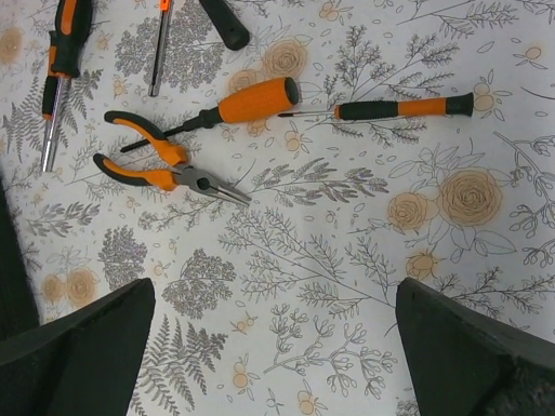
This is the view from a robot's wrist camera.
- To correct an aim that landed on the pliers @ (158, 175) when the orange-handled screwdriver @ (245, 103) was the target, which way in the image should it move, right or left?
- right
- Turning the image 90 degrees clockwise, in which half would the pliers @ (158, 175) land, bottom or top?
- top
